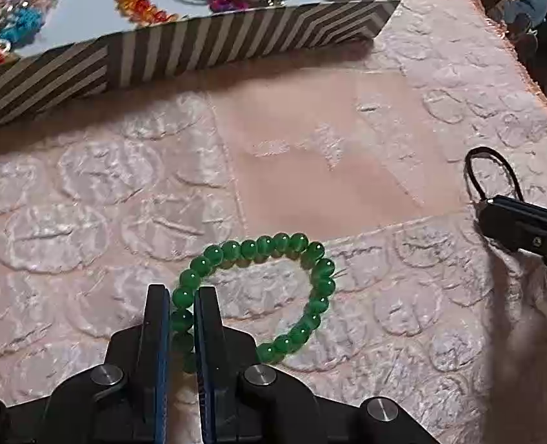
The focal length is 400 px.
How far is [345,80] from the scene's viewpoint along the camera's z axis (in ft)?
0.695

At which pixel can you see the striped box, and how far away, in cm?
(29,86), 12.2 cm

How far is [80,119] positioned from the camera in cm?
14.8

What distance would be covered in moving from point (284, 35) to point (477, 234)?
5.87 inches

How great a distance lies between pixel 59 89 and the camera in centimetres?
13.5

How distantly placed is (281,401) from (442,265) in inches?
5.52

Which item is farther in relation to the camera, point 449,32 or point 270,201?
point 449,32

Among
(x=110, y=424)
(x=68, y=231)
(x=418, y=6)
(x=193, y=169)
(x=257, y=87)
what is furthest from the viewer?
(x=418, y=6)

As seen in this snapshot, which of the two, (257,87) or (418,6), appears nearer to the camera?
(257,87)

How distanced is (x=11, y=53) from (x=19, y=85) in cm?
3.6

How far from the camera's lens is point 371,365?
0.507 feet

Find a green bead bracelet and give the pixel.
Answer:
[303,292]

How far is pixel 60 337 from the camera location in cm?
11.7

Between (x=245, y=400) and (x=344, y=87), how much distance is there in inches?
6.99

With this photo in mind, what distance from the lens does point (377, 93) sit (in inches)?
8.60

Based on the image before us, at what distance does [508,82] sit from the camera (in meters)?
0.303

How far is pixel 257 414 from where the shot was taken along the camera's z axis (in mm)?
76

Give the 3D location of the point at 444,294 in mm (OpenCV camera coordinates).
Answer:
(85, 35, 182)

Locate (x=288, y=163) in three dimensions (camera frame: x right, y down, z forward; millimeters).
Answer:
(7, -26, 175)
